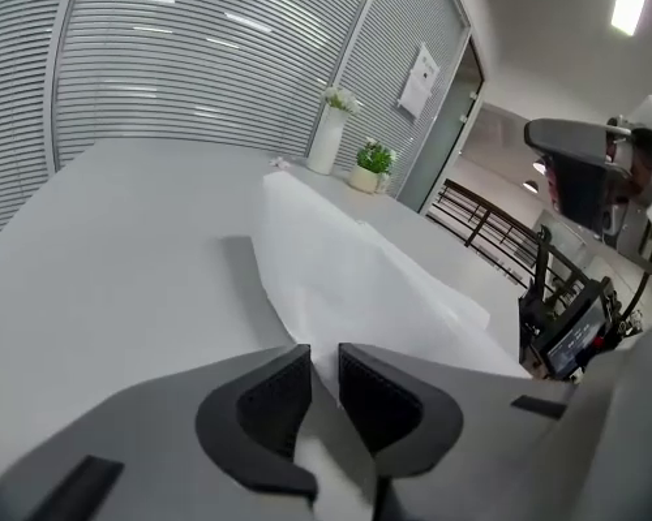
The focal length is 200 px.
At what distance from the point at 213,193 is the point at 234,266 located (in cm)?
19.8

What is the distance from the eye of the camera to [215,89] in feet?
1.673

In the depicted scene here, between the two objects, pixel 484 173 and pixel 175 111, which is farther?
pixel 484 173

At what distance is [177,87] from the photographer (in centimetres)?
42.9

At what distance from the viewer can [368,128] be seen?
42.32 inches

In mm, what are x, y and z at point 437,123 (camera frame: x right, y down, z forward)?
(1457, -1753, 1987)

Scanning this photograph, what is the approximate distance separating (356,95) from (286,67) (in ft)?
1.471

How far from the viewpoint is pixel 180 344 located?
0.390ft

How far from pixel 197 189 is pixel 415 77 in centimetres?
153.0

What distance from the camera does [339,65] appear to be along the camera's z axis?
678mm

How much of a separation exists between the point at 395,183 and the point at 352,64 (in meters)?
1.136

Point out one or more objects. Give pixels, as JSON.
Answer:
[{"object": "white leaf", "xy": [355, 280]}]

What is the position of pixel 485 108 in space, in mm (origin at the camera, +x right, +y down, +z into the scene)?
(2179, -1999, 1754)

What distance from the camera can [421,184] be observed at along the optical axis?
2.373 metres

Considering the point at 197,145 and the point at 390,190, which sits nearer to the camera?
the point at 197,145

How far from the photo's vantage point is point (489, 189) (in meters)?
3.547

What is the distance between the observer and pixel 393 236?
16.25 inches

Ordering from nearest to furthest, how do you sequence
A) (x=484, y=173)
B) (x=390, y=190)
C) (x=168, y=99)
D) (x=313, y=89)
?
(x=168, y=99), (x=313, y=89), (x=390, y=190), (x=484, y=173)
